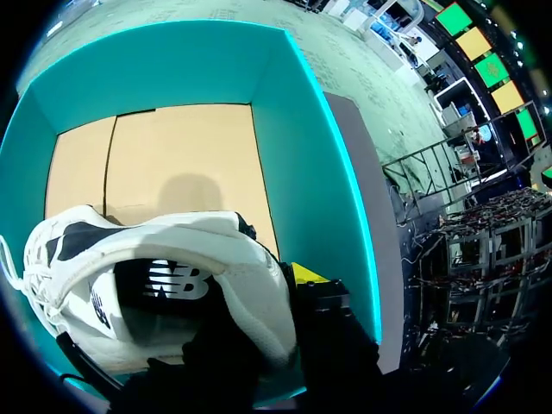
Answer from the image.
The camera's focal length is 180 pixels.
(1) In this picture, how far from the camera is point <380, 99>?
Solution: 208.3 cm.
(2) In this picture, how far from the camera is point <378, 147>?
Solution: 164.5 cm.
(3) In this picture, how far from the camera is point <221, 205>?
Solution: 20.0 cm.
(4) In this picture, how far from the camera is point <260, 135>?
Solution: 22.4 cm.
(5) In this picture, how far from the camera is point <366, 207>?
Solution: 30.3 cm.
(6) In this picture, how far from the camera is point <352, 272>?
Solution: 10.3 cm.
